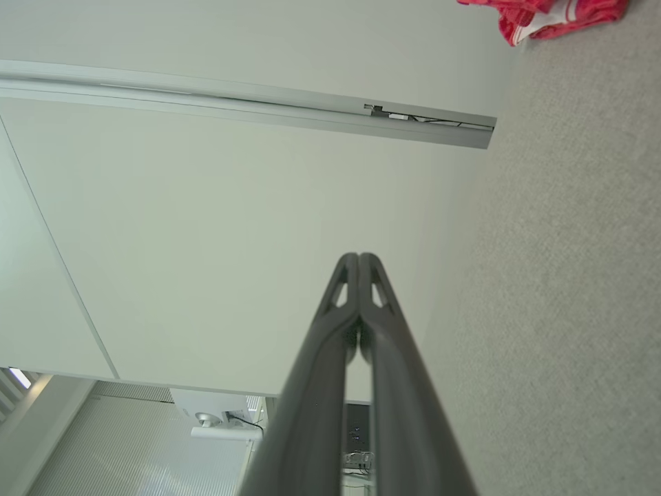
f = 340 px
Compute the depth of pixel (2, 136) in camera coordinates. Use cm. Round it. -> ~75 cm
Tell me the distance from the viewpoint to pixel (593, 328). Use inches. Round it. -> ~7 in
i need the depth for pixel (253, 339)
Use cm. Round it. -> ~109 cm
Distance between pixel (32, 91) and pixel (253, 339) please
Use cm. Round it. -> ~80 cm
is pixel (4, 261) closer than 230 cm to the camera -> yep
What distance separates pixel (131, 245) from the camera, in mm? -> ~906 mm
